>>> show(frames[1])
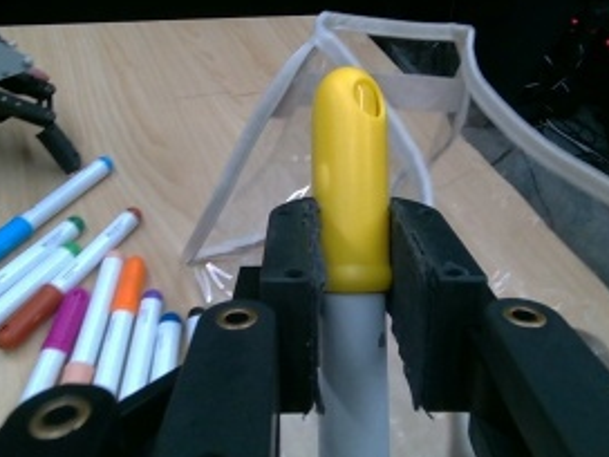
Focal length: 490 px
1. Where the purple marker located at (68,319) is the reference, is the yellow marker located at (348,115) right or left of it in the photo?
right
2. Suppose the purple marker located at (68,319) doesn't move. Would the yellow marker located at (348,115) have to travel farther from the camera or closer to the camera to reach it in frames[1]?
farther
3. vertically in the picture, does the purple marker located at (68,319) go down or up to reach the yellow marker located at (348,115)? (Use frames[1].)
up
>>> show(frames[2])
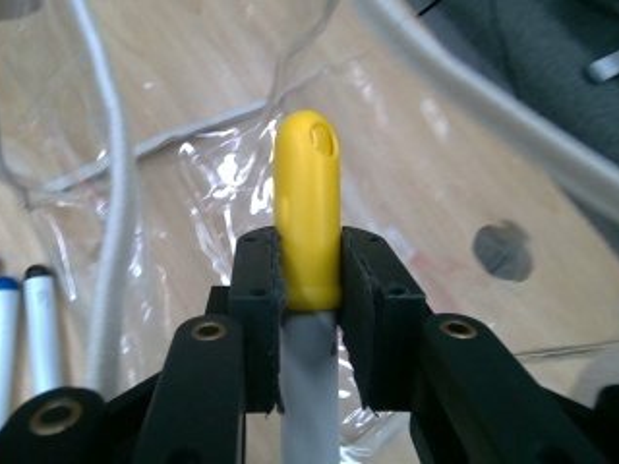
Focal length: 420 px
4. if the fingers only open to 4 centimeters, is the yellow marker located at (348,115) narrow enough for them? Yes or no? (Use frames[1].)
yes
